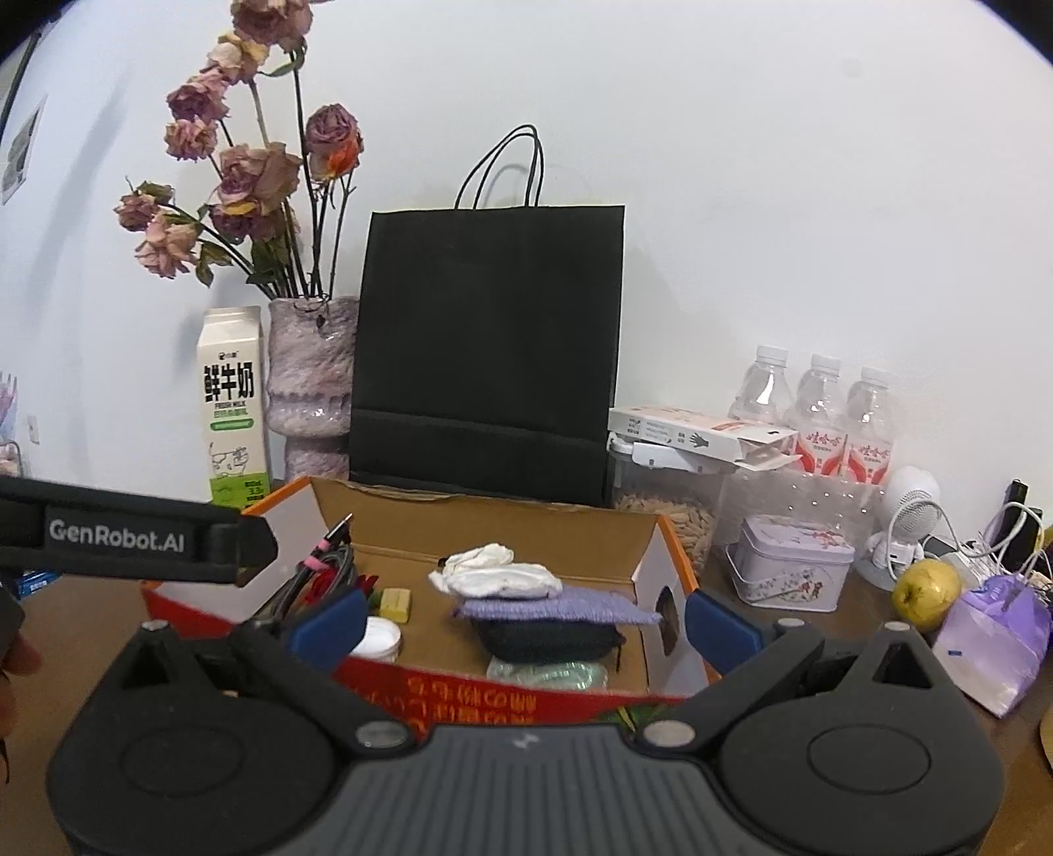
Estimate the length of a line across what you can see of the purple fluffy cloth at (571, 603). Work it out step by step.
True size ≈ 9.1 cm
Endpoints: (465, 600), (638, 606)
Size in pixels = √((638 - 465)² + (606 - 600)²) = 173 px
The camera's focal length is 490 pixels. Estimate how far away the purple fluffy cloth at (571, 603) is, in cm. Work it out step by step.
Depth = focal length × true size / size in pixels = 490 × 9.1 / 173 = 25.8 cm
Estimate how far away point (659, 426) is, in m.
0.404
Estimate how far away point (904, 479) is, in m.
0.409
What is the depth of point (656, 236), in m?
0.459
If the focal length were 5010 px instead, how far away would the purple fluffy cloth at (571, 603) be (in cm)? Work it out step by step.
Depth = focal length × true size / size in pixels = 5010 × 9.1 / 173 = 263.5 cm
